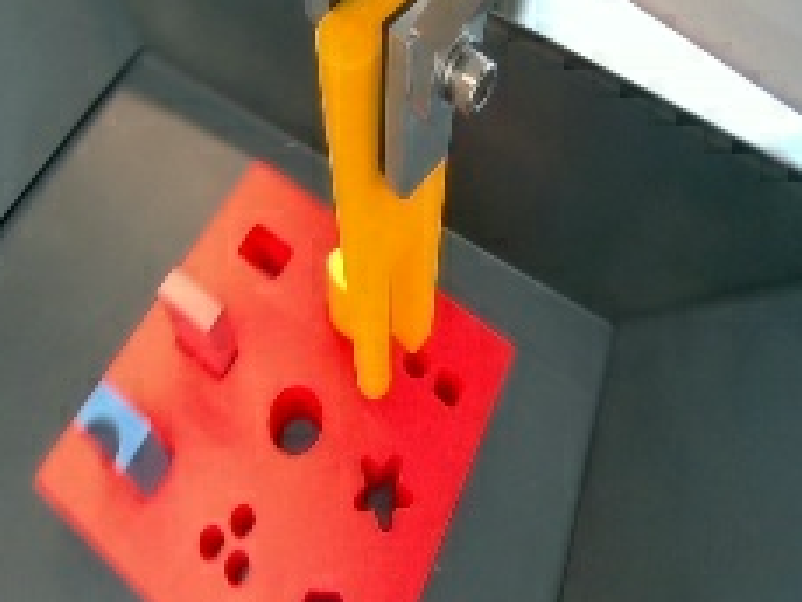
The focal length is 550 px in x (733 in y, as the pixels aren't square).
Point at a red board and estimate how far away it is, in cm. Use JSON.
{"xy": [243, 533], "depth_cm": 34.4}
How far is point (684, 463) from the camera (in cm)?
35.8
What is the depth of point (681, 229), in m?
0.393
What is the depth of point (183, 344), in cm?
36.8
